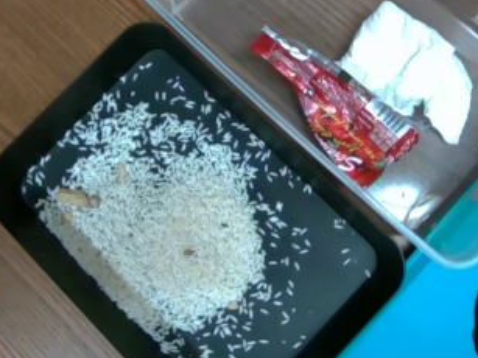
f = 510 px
Of the white napkin at pixel (x=399, y=59) and the rice, which is physically wider?
[a] the rice
[b] the white napkin
a
To drag the rice across to the white napkin at pixel (x=399, y=59), does it go up or down in the image?
[a] up
[b] down
a
To bring the black tray at pixel (x=323, y=290) to the rice, is the motion to the right or to the left in the image?
[a] right
[b] left
b
Pick right or left: which way should the white napkin at pixel (x=399, y=59) move to be centred horizontally in this photo?
[a] right
[b] left
b
